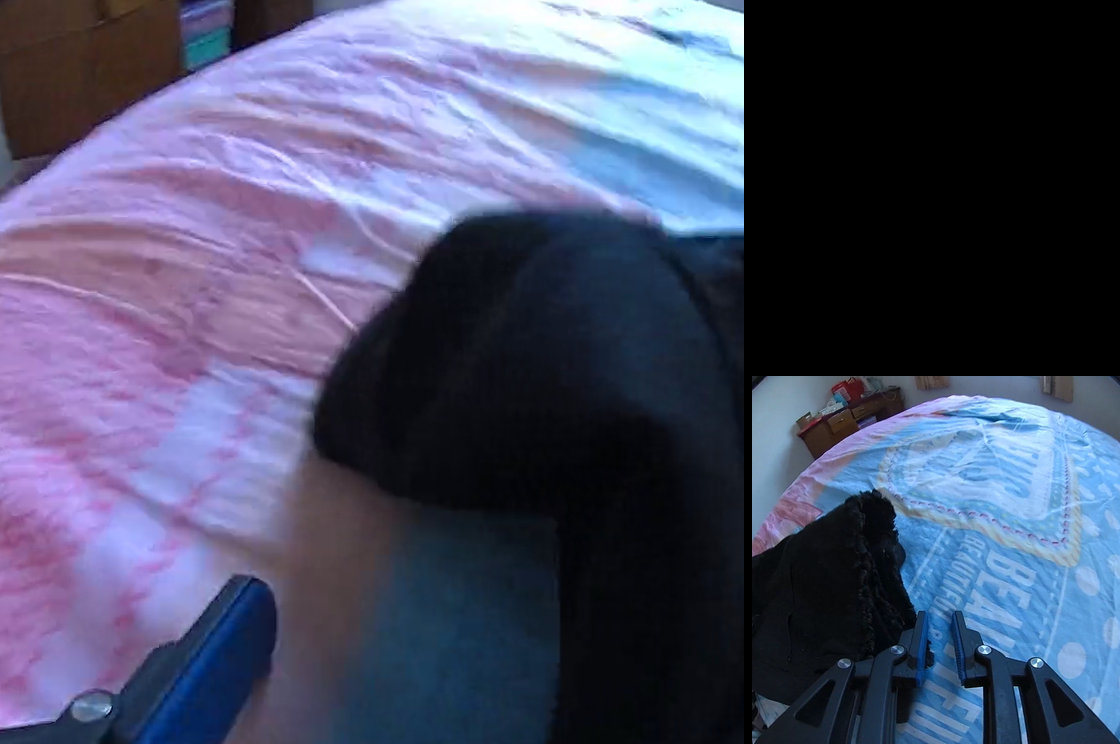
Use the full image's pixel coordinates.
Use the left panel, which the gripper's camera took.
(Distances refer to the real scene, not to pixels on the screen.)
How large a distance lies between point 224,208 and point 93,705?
0.182 meters

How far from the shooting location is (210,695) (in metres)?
0.085

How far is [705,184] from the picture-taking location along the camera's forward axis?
0.831 ft

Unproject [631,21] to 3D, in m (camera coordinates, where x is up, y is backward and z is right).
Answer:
(0.432, -0.570, 0.282)

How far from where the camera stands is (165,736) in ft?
0.228

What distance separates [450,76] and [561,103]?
0.065m

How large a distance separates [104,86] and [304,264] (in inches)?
58.25

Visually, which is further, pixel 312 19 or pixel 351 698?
pixel 312 19

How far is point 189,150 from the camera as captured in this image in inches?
9.78

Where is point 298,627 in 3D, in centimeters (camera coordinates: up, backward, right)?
(-5.3, -11.7, -1.8)

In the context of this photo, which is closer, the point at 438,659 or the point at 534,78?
the point at 438,659

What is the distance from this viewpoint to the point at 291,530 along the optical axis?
13.3cm

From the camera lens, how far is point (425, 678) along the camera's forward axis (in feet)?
0.353

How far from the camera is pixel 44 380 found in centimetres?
16.5

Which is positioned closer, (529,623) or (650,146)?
(529,623)

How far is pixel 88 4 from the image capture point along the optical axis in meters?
1.153

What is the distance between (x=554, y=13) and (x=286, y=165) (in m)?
0.420
